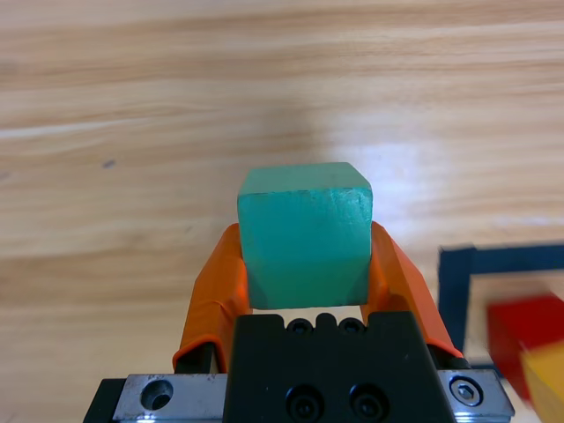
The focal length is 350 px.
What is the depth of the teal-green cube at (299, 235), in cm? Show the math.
True size ≈ 4.2 cm
Endpoints: (241, 239), (370, 232)
Size in pixels = √((370 − 241)² + (239 − 232)²) = 129 px
Depth = focal length × true size ÷ size in pixels = 350 × 4.2 ÷ 129 = 11.4 cm
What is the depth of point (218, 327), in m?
0.091
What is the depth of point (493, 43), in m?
0.169
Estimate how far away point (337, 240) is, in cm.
11.3
